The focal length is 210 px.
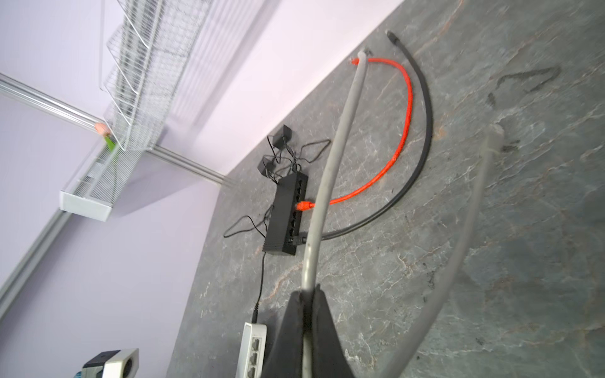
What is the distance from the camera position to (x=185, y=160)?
2.835ft

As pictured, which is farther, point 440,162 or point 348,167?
point 348,167

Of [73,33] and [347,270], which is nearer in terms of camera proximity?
[347,270]

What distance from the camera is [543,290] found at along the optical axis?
0.142 meters

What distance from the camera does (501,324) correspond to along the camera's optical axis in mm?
151

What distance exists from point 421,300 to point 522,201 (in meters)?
0.111

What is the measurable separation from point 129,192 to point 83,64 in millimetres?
366

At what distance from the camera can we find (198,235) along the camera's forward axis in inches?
32.27

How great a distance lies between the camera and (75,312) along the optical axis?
0.557 metres

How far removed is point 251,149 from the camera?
792 mm

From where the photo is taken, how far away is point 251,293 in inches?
16.19

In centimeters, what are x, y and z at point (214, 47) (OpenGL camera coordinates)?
(-22.4, 30.9, -52.2)

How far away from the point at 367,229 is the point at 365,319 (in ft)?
0.301

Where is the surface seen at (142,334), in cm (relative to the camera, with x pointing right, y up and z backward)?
(-48.0, -42.1, -62.4)

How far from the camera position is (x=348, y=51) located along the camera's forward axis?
48.9 centimetres

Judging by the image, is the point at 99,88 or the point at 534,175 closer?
the point at 534,175
